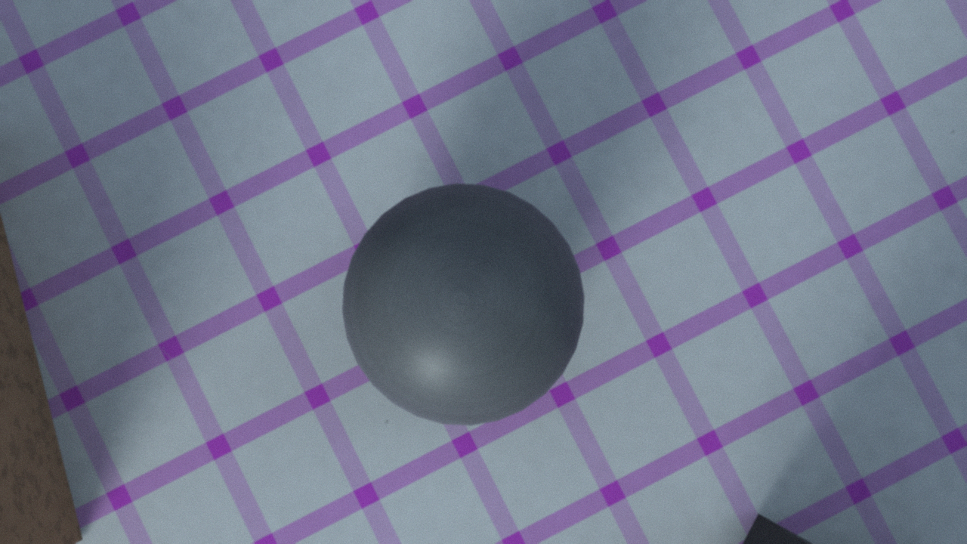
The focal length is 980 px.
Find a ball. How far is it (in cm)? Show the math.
Location: (463, 304)
Edges: (443, 185), (483, 423)
Apparent size = sqrt((483 - 443)^2 + (423 - 185)^2) = 241 px
Actual size: about 5.4 cm
Distance from the camera = focal length * actual size / apparent size = 980 * 5.4 / 241 = 22.0 cm
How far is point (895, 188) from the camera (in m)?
0.263
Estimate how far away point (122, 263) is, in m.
0.260
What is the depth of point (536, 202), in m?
0.262
